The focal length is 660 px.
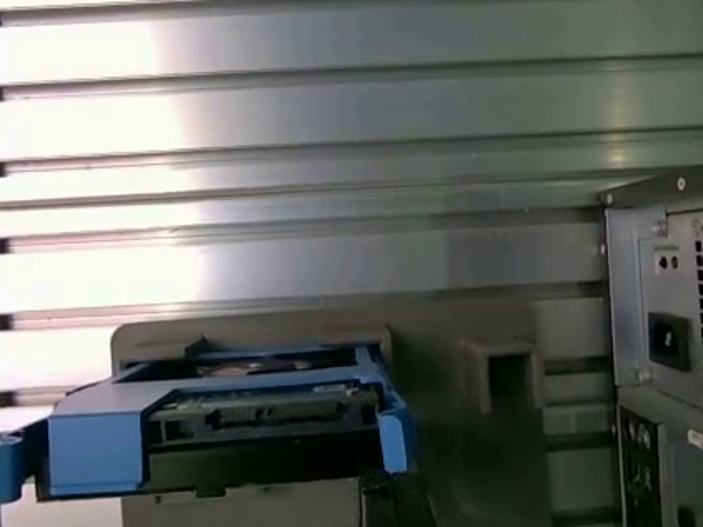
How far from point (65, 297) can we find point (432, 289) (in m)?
0.190

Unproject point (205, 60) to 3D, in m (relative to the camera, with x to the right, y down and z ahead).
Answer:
(-0.076, -0.106, 0.341)

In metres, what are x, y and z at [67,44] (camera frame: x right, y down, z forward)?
(-0.149, -0.115, 0.340)

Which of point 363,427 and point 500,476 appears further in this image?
point 500,476

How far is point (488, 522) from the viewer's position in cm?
34.2

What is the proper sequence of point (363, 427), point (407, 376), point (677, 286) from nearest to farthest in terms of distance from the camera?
point (363, 427), point (677, 286), point (407, 376)

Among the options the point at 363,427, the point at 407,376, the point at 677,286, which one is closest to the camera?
the point at 363,427

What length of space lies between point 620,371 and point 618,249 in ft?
0.204

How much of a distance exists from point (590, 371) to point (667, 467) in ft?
0.224

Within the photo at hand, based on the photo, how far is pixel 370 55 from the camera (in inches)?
13.48

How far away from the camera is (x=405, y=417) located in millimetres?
188

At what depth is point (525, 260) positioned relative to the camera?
0.345 meters

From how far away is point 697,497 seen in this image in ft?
0.872

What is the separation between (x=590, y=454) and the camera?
34.7cm

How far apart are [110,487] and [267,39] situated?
0.788 feet

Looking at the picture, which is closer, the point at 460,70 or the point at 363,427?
the point at 363,427

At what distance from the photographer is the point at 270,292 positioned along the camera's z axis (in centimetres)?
34.3

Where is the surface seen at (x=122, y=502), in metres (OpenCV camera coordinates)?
(-0.116, 0.120, 0.335)

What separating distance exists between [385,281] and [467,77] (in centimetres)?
11.5

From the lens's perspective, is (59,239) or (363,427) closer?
(363,427)

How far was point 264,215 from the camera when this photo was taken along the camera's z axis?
343 millimetres

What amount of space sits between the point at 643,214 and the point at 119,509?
30.5cm

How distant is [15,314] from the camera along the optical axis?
13.49 inches
